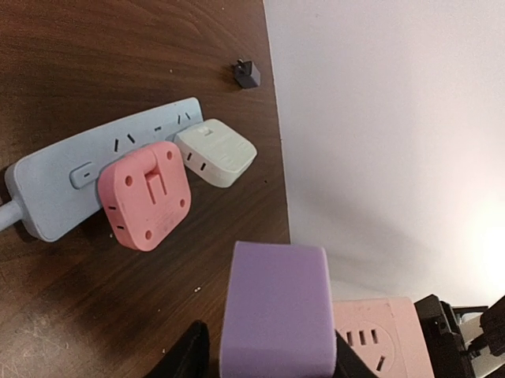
Q: Rotating the image by a half turn, which half holds the pink plug near (x=144, y=193), right or left? Answer in JSON.
A: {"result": "right"}
Q: Turned upside down, would this picture show the pink plug near (x=144, y=193) on the gripper's right? Answer in JSON.
A: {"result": "yes"}
